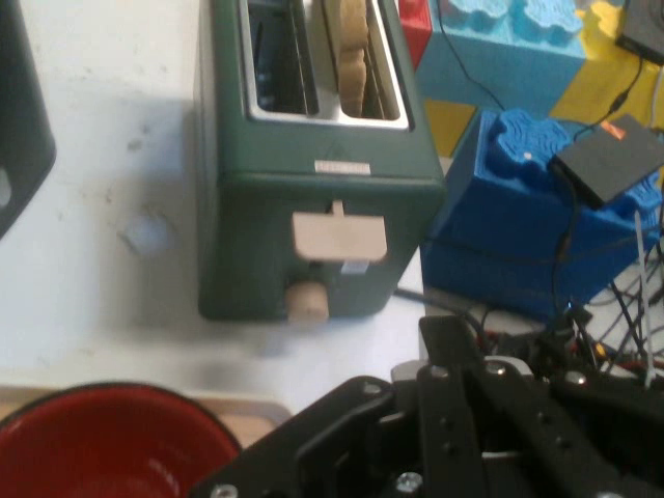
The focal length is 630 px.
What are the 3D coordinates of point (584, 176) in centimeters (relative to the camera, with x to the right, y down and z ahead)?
(37.2, -10.6, 93.6)

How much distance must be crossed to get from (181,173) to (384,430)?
403 millimetres

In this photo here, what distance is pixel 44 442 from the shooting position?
0.32 m

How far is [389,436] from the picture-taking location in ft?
0.44

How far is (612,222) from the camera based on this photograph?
96.9 cm

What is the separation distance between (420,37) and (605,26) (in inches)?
14.88

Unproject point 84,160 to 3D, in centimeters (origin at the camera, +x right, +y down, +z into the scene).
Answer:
(-19.0, -6.8, 48.5)

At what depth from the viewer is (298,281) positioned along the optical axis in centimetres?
40.0

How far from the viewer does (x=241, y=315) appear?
1.409 ft

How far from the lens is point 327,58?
0.38 meters

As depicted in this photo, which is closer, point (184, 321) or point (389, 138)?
point (389, 138)

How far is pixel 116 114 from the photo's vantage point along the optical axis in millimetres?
517

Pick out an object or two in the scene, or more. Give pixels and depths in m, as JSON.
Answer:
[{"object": "green toaster", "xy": [312, 208], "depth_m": 0.338}, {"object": "red bowl", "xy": [105, 446], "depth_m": 0.334}]

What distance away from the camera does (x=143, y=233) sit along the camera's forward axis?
1.517ft

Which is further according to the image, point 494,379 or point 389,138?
point 389,138

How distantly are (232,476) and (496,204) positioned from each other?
3.051ft

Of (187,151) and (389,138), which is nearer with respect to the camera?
(389,138)

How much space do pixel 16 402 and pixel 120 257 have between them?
0.12 m
